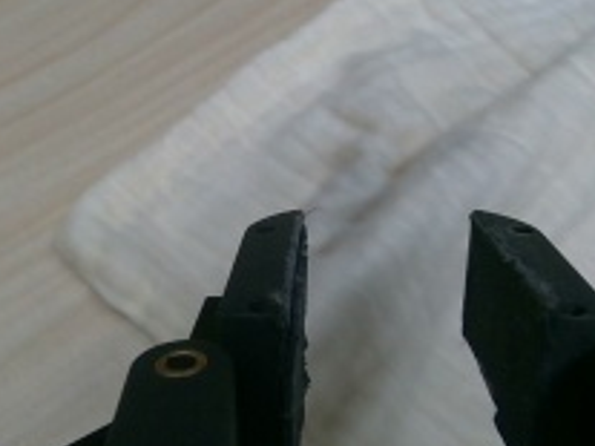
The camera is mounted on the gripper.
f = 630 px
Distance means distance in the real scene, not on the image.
As the crow flies, point <360, 79> to point <283, 10> is 0.039 m.
The depth of point <389, 30> is 0.206 m.
In the real scene, point <389, 30> and point <288, 1> are separated by 0.036 m, point to point.
